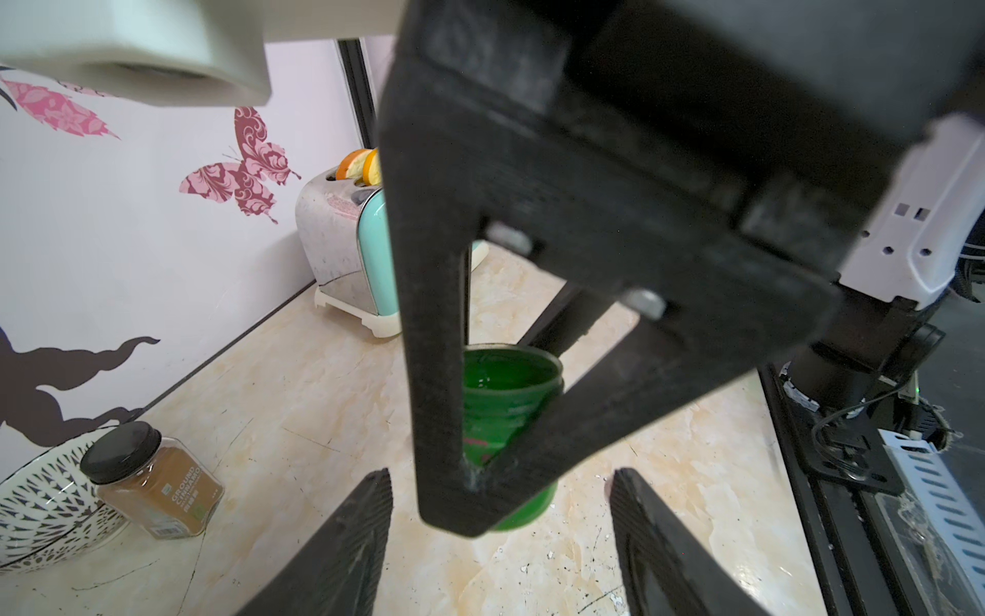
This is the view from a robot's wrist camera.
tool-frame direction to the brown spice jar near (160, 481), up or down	down
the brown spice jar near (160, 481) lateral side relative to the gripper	left
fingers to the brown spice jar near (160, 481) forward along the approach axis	122 mm
